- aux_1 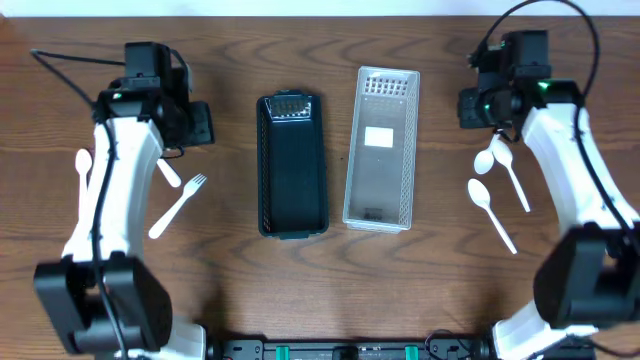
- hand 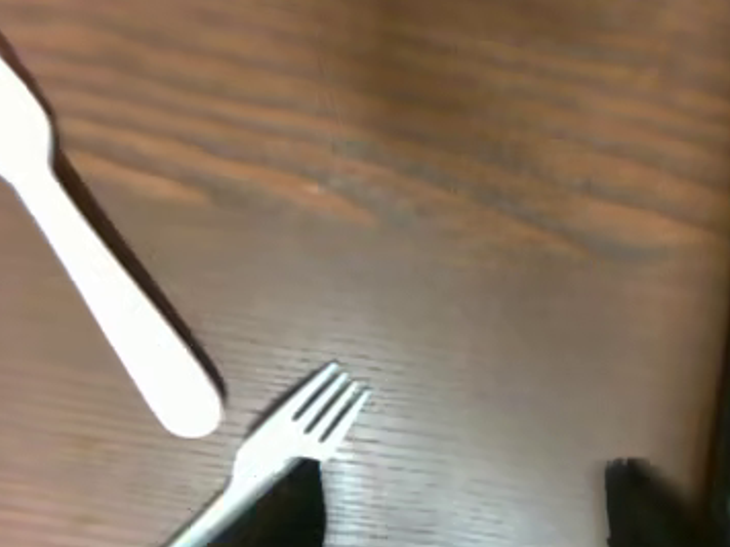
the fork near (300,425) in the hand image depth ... 243 mm
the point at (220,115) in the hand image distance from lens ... 236 mm
